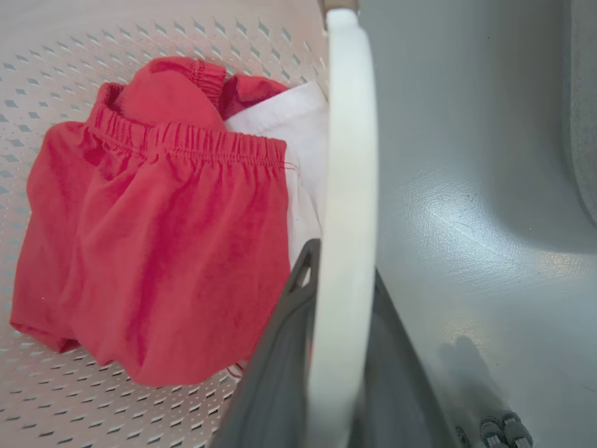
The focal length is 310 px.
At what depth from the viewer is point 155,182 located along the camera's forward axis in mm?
169

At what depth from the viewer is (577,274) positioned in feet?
0.878

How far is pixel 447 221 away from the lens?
309 mm

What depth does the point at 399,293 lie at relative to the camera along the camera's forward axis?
327mm

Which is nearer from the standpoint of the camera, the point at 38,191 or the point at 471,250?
the point at 38,191

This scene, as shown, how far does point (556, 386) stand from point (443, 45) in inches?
14.61

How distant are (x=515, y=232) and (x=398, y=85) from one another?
19.8cm

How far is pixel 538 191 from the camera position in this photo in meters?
0.279

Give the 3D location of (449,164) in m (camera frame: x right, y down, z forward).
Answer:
(0.160, -0.063, 0.308)

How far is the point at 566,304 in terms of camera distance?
0.271 m

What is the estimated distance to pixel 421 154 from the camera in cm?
31.8

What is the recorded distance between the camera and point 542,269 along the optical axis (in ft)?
0.915

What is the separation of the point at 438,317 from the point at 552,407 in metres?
0.140

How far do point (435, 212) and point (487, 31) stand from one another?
19.6 cm

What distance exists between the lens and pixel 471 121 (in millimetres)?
300

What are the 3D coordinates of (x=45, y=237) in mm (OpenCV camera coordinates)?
(-165, 9, 207)

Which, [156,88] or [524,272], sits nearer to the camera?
[156,88]

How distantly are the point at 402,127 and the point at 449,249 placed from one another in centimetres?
14.2

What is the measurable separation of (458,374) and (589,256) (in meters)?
0.174

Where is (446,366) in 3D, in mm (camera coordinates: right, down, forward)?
(159, 153, 312)

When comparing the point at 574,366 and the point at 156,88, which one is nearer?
the point at 156,88
